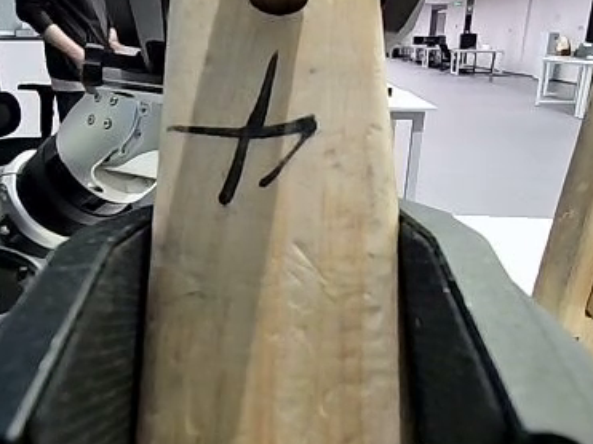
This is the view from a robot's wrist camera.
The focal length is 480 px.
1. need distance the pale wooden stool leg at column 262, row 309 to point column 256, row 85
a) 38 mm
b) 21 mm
a
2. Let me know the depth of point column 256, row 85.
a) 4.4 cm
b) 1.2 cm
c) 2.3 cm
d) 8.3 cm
d
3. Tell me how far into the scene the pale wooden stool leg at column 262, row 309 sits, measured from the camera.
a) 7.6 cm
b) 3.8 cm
a
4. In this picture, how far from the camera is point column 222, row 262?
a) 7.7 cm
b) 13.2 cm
a
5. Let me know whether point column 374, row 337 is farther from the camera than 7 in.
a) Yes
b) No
b
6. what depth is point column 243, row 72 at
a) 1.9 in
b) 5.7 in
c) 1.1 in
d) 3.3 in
d
